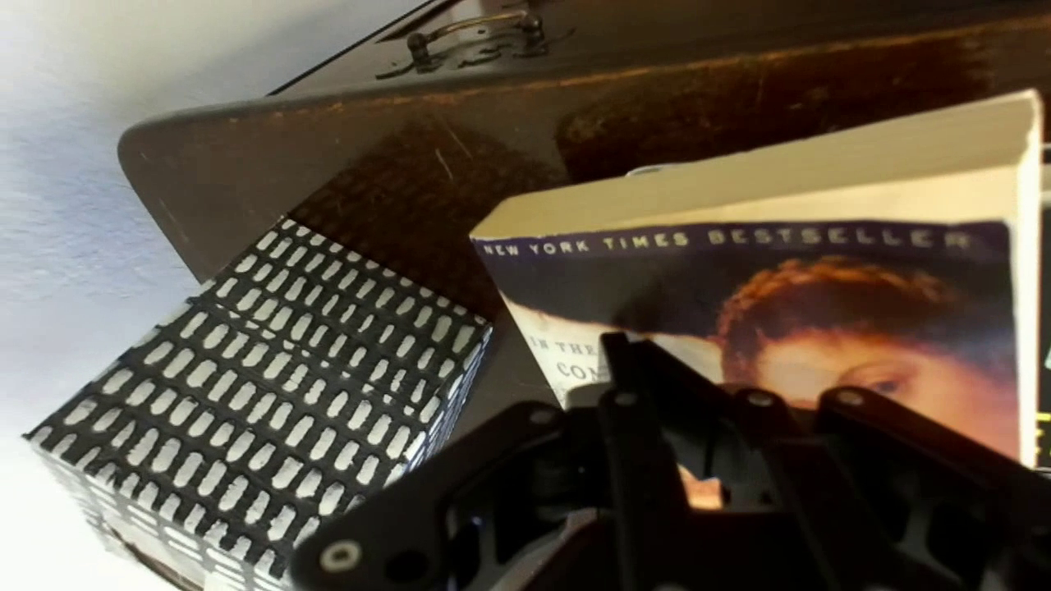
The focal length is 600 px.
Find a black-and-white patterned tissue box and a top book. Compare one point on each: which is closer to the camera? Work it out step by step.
Black-and-white patterned tissue box: at (286, 395), depth ≈ 22.9 cm
Top book: at (819, 261), depth ≈ 12.6 cm
Depths: 12.6 < 22.9
Closer: top book
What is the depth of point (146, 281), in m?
0.565
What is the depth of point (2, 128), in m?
0.455
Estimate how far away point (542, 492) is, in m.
0.121
